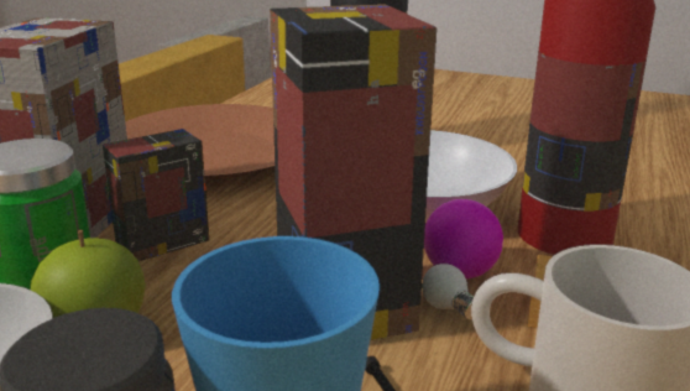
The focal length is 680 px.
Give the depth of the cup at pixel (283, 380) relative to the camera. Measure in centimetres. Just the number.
26.0
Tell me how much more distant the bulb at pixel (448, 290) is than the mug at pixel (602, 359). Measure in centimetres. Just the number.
11.9
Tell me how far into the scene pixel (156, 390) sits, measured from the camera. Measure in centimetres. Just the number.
26.3
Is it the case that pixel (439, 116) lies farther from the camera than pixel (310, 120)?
yes
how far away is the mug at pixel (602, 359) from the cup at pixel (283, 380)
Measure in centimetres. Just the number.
15.6
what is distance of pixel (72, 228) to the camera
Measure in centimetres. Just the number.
44.4
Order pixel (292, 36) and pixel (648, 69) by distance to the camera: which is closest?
pixel (292, 36)
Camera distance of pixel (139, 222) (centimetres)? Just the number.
49.9
